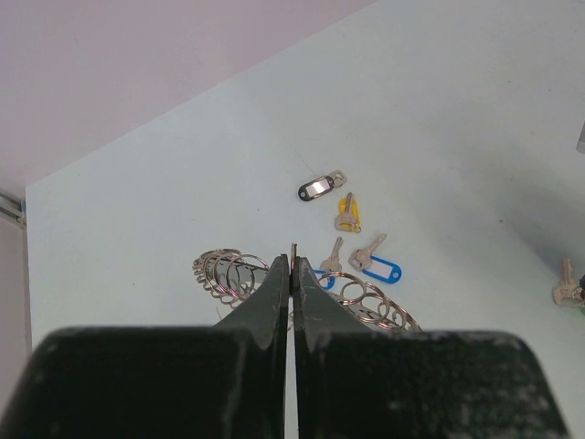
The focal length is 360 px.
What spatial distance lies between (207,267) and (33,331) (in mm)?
254

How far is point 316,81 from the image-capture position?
571 millimetres

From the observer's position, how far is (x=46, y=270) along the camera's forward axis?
1.679ft

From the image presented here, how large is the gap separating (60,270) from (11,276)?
105 mm

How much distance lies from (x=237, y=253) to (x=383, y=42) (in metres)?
0.416

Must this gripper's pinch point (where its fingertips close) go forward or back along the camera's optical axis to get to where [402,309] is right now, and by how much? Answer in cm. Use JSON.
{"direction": "forward", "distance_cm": 21.9}

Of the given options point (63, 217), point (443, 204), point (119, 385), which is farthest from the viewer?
point (63, 217)

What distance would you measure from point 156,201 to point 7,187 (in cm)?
28.8

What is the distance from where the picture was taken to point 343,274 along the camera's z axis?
15.82 inches

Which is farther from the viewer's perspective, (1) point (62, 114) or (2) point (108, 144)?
(2) point (108, 144)

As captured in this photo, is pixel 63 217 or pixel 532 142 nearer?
pixel 532 142

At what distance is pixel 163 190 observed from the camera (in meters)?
0.533

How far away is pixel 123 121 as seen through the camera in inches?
23.45

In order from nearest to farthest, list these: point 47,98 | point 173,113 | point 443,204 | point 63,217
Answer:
point 443,204, point 47,98, point 63,217, point 173,113

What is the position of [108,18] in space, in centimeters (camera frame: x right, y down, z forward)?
(-25.2, -27.4, 47.5)

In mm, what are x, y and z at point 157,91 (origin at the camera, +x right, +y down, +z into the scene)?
(-226, -215, 582)

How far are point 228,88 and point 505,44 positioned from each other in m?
0.435

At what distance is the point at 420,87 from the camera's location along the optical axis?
1.691ft

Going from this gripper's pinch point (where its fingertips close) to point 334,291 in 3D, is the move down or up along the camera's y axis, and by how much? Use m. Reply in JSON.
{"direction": "down", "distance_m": 0.060}

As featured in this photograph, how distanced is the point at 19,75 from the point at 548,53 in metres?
0.728

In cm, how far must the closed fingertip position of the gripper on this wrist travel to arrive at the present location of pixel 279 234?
30.3

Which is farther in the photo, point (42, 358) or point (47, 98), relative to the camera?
point (47, 98)

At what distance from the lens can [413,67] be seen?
53.8cm

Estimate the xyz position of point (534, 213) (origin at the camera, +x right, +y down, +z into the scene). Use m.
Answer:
(0.263, -0.010, 0.390)

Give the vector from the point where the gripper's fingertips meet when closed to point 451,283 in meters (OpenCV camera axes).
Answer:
(0.166, 0.046, 0.226)

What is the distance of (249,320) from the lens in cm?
8.3

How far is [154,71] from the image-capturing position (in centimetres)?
55.6
